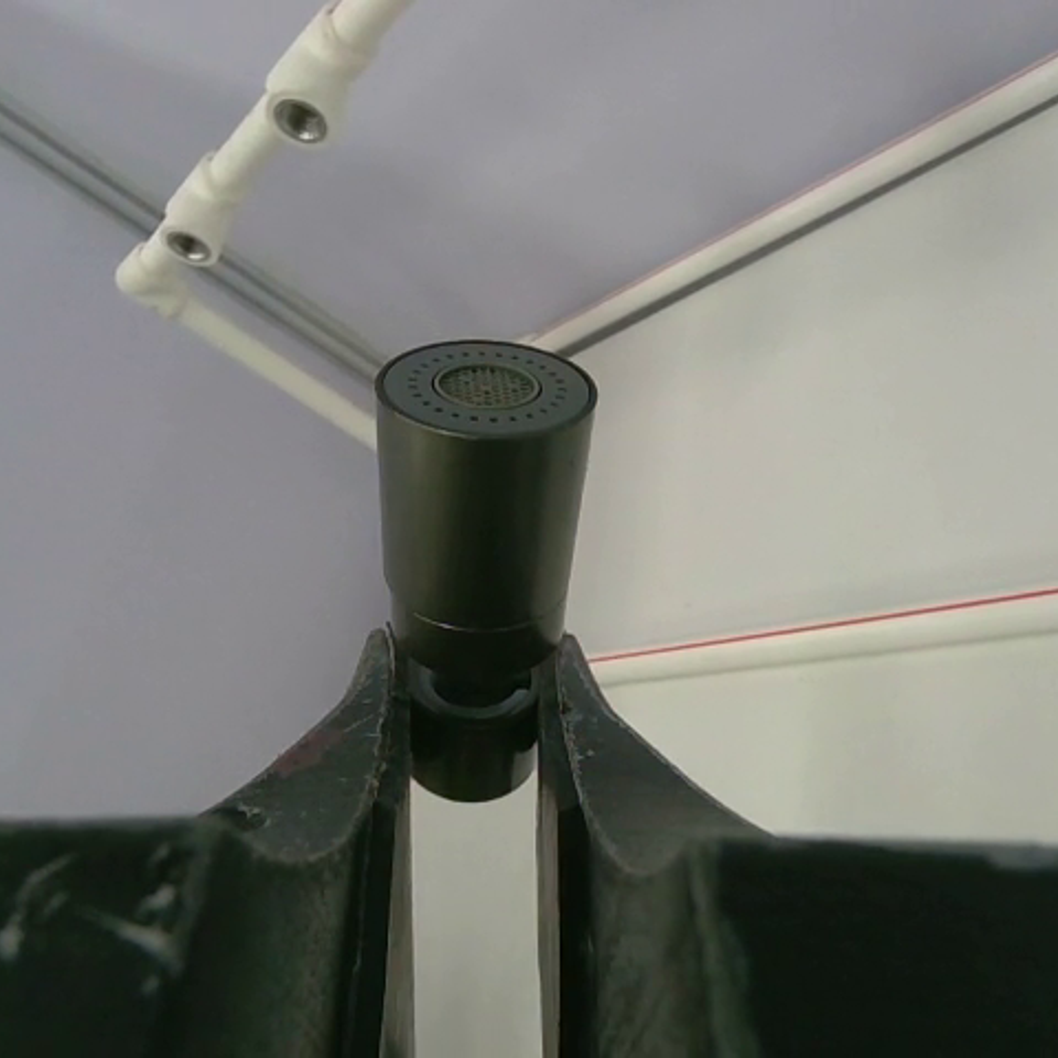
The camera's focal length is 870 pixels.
Is the breadth of the short stubby black cylinder at (483,419) smaller than 1.5cm? Return a boolean. False
Quick question, how long is the short stubby black cylinder at (483,419) in cm? The span of the short stubby black cylinder at (483,419) along its longest direction is 5.2cm.
